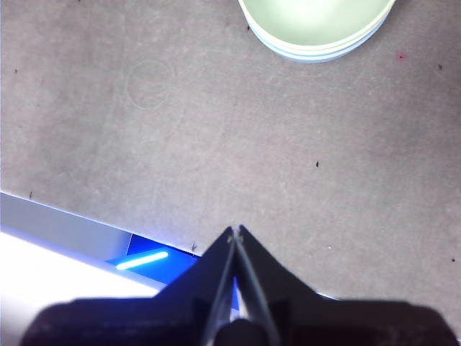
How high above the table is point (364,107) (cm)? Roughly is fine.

0 cm

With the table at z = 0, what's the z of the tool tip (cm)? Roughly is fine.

22 cm

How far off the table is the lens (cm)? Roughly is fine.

35 cm

